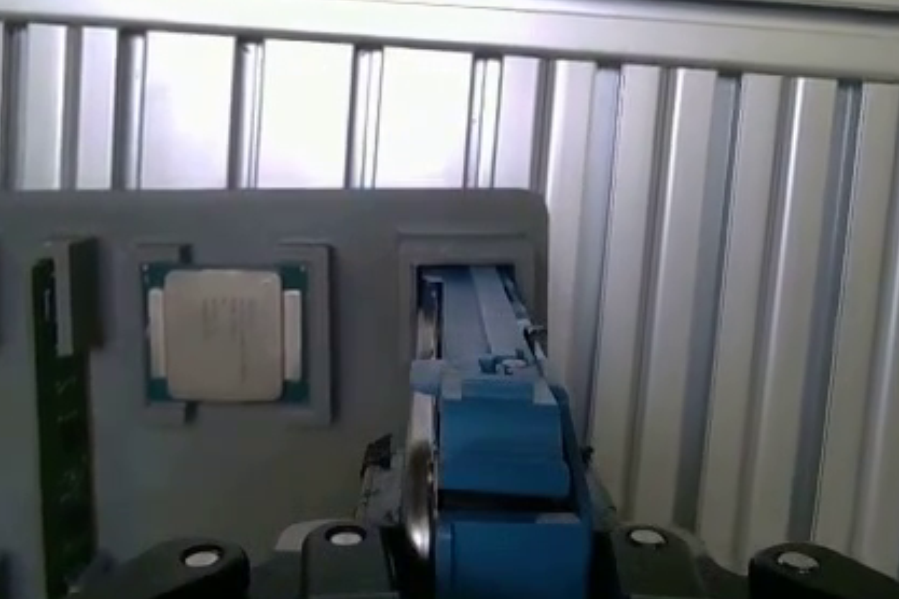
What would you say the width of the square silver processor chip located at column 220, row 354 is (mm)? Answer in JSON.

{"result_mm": 42}

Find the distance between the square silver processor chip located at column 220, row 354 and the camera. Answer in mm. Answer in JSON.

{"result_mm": 273}

